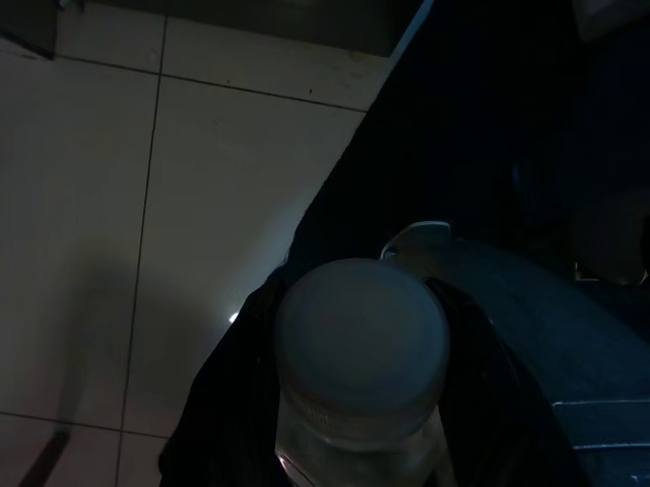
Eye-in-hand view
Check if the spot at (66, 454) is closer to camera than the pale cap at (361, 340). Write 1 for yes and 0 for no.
0

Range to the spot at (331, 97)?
63.7 cm

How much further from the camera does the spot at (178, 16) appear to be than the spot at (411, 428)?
50.2 cm

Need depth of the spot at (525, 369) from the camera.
7.5 cm

